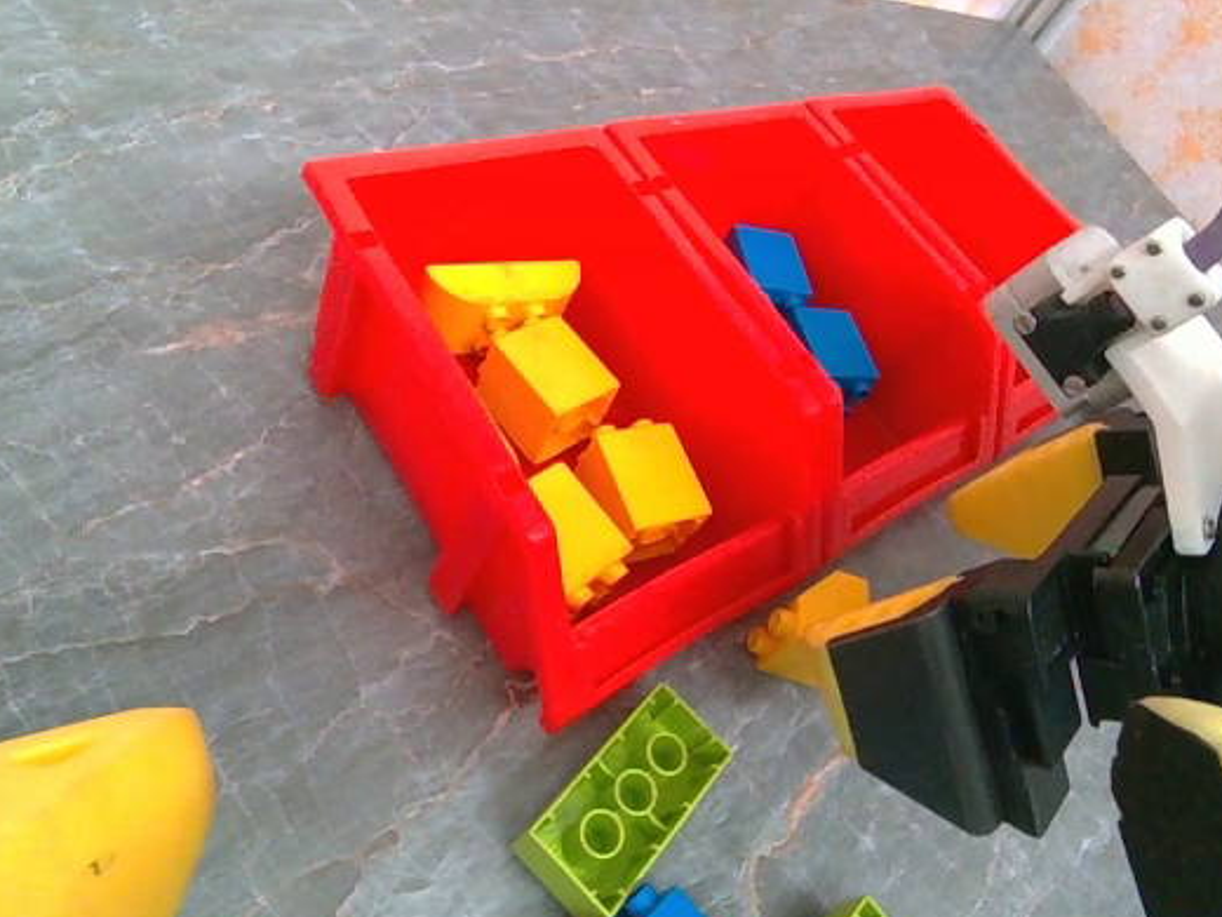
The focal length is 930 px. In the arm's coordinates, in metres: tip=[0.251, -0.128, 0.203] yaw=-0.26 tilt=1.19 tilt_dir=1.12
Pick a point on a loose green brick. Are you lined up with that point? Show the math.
Loose green brick: at (626, 772)
Going straight down, the gripper lands: below the image
Gap right in the image ≈ 0.064 m
Gap up in the image ≈ 0.057 m
Image right, in the arm's axes = (cos(yaw), sin(yaw)) = (cos(-0.26), sin(-0.26)) = (0.966, -0.257)
Image up, in the arm's axes = (-sin(yaw), cos(yaw)) = (0.257, 0.966)
Move = gap right × image right + gap up × image up = 0.064 × (0.966, -0.257) + 0.057 × (0.257, 0.966) = (0.076, 0.039) m
Target = tip + move = (0.251, -0.128) + (0.076, 0.039) = (0.327, -0.089) m
Distance to move = √(0.076² + 0.039²) = 0.085 m
Lined up (within 0.02 m)? 0.085 ≥ 0.02, so no
